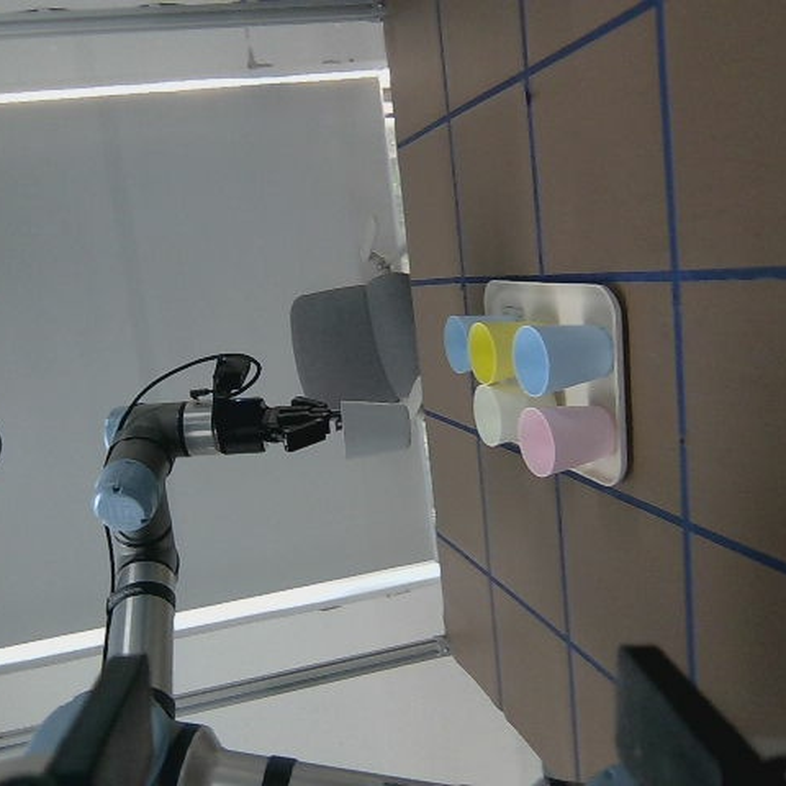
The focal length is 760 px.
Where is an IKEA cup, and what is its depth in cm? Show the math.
Location: (492, 336)
Opposite edges: (492, 384), (496, 322)
Span in the image = √((496 - 492)² + (384 - 322)²) = 62 px
Physical span ≈ 7.4 cm
Depth = focal length · physical span / span in the image = 760 · 7.4 / 62 = 90.7 cm
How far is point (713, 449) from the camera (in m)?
0.677
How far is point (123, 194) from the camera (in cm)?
230.1
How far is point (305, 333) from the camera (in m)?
2.326
